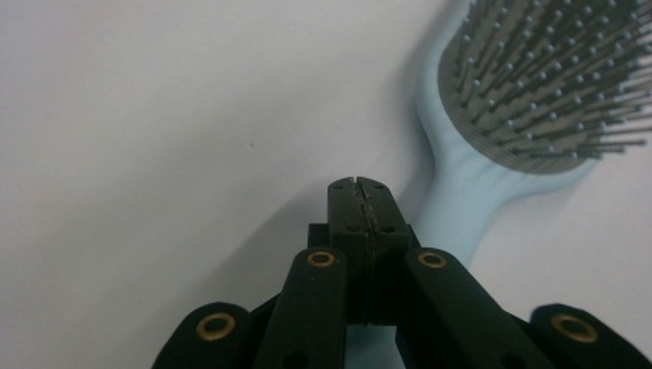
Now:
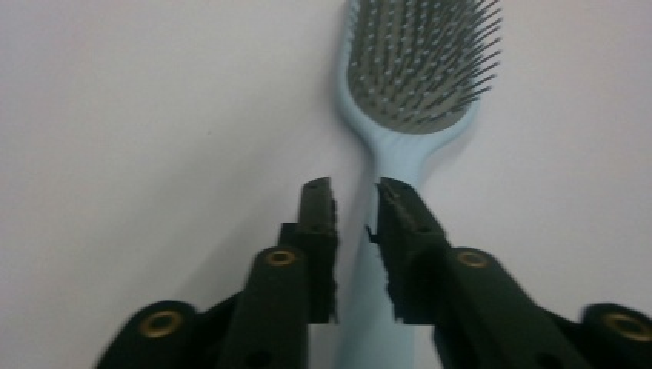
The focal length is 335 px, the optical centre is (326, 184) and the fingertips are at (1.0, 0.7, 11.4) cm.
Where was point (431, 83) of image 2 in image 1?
[565, 103]
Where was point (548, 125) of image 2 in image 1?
out of view
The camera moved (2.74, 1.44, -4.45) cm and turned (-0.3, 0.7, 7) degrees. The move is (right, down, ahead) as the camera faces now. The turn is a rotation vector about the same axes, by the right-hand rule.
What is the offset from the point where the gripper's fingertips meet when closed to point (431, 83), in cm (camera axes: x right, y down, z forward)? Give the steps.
Same point in image 1: (565, 103)
Lens distortion: small
With the camera's turn undone = (565, 103) rotated by (0.3, -0.7, -7) degrees = (548, 74)
Shift in x = 548 − 431 = 117 px
Pixels from centre = 548 − 326 = 222 px
Depth = (focal length × move right − pixels from centre × move ahead) / shift = (335 × 2.74 − 222 × (-4.45)) / 117 = (917.9 − (-987.9)) / 117 = 1905.8 / 117 = 16.3 cm
Right of the camera = (x − centre x) × depth / focal length = (431 − 326) × 16.3 / 335 = 5.1 cm
Down from the camera = (y − centre y) × depth / focal length = (83 − 184) × 16.3 / 335 = -4.9 cm
Offset = (right, down, depth) − fingertips = (5.1, -4.9, 16.3) − (1.0, 0.7, 11.4) = (4.1, -5.6, 4.9) cm
Would closing now pinch that exact spot? no
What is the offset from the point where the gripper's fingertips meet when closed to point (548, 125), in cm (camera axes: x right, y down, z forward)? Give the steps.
Same point in image 1: out of view, so can't triangulate
Estimated depth ≈ 17.8 cm
Right of the camera = (x − centre x) × depth / focal length = (548 − 326) × 17.8 / 335 = 11.8 cm
Down from the camera = (y − centre y) × depth / focal length = (125 − 184) × 17.8 / 335 = -3.1 cm
Offset = (right, down, depth) − fingertips = (11.8, -3.1, 17.8) − (1.0, 0.7, 11.4) = (10.8, -3.8, 6.4) cm
Would closing now pinch that exact spot? no
